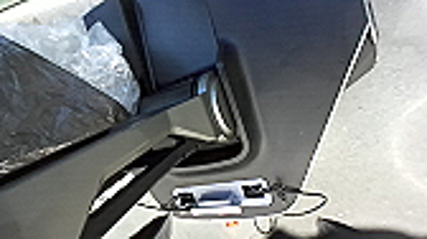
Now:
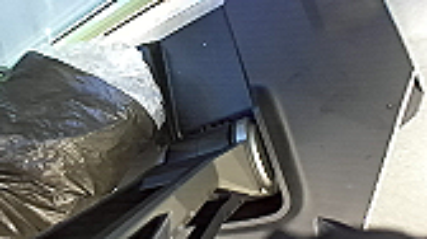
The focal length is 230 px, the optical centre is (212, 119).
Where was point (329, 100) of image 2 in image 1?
[288, 54]
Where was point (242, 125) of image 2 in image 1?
[205, 79]
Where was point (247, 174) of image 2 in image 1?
[205, 122]
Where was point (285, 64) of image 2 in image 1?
[250, 17]
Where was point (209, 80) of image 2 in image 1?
[181, 33]
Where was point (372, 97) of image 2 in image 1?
[327, 51]
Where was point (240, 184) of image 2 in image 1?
[195, 131]
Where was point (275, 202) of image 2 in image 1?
[238, 148]
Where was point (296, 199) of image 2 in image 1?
[254, 145]
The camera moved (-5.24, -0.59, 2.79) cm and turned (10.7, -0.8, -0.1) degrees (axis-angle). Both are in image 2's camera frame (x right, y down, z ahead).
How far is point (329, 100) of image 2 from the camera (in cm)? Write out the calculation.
Match in image 1: (288, 54)
Lens distortion: small
Without the rotation = (288, 54) rotated by (-10.7, 0.8, 0.1) degrees = (289, 98)
Shift in x = 289 - 329 = -40 px
Pixels from centre = 289 - 212 = 77 px
Depth = (focal length · move right - pixels from centre · move ahead) / shift = (230 · (-5.24) - 77 · 2.79) / (-40) = (-1205.2 - 214.83) / (-40) = -1420.03 / (-40) = 35.5 cm
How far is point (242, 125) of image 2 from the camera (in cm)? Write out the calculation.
Match in image 1: (205, 79)
Lens distortion: small
Without the rotation = (205, 79) rotated by (-10.7, 0.8, 0.1) degrees = (208, 122)
Shift in x = 208 - 242 = -34 px
Pixels from centre = 208 - 212 = -4 px
Depth = (focal length · move right - pixels from centre · move ahead) / shift = (230 · (-5.24) - (-4) · 2.79) / (-34) = (-1205.2 - (-11.16)) / (-34) = -1194.04 / (-34) = 35.1 cm
